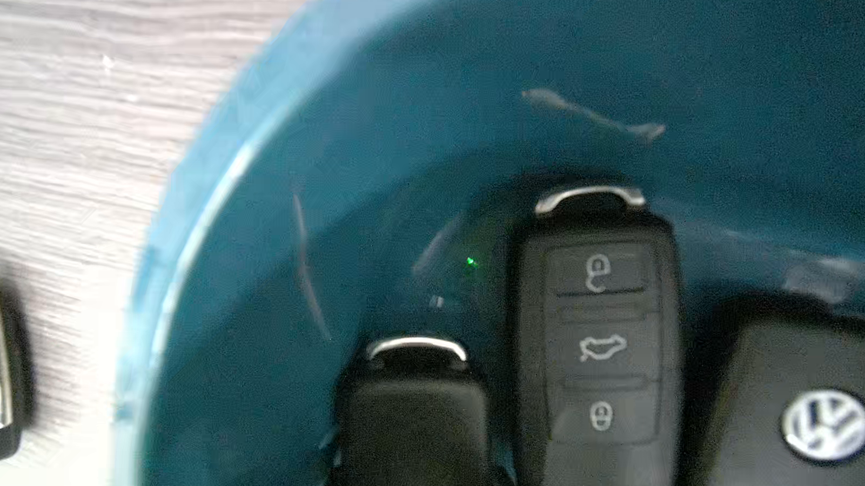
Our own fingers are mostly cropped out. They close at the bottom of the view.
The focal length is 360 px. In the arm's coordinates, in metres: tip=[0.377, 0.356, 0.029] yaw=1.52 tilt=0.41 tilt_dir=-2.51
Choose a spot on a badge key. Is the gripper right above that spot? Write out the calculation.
Badge key: at (824, 443)
Spot straight below the gripper: (432, 482)
Gap right in the image ≈ 0.072 m
Gap up in the image ≈ 0.029 m
Image right, in the arm's axes = (cos(yaw), sin(yaw)) = (cos(1.52), sin(1.52)) = (0.051, 0.999)
Image up, in the arm's axes = (-sin(yaw), cos(yaw)) = (-0.999, 0.051)
Move = gap right · image right + gap up · image up = 0.072 · (0.051, 0.999) + 0.029 · (-0.999, 0.051) = (-0.025, 0.073) m
New position = tip + move = (0.377, 0.356) + (-0.025, 0.073) = (0.352, 0.429) m
Distance to move = √((-0.025)² + 0.073²) = 0.077 m
Lined up (within 0.02 m)? 0.077 ≥ 0.02, so no
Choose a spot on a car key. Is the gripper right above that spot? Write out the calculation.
Car key: at (417, 454)
Spot straight below the gripper: (432, 482)
Gap right in the image ≈ 0.002 m
Gap up in the image ≈ 0.020 m
Image right, in the arm's axes = (cos(yaw), sin(yaw)) = (cos(1.52), sin(1.52)) = (0.051, 0.999)
Image up, in the arm's axes = (-sin(yaw), cos(yaw)) = (-0.999, 0.051)
Move = gap right · image right + gap up · image up = 0.002 · (0.051, 0.999) + 0.020 · (-0.999, 0.051) = (-0.020, 0.003) m
New position = tip + move = (0.377, 0.356) + (-0.020, 0.003) = (0.357, 0.359) m
Distance to move = √((-0.020)² + 0.003²) = 0.02022 m
Lined up (within 0.02 m)? 0.02022 ≥ 0.02, so no
